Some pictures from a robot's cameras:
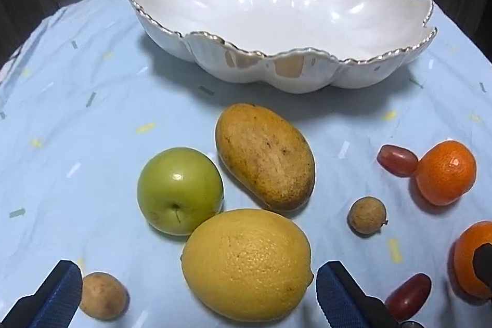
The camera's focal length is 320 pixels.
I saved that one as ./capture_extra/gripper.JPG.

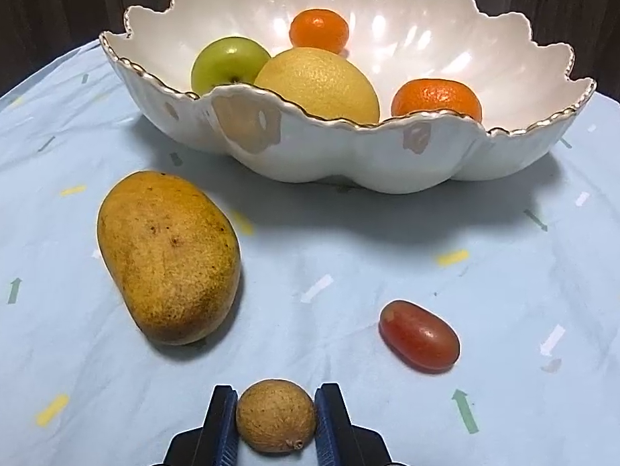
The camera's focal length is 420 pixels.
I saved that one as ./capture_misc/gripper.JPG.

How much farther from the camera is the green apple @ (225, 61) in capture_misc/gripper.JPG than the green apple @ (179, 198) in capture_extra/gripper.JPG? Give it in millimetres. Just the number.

34

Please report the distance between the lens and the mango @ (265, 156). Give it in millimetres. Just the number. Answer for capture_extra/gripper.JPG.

176

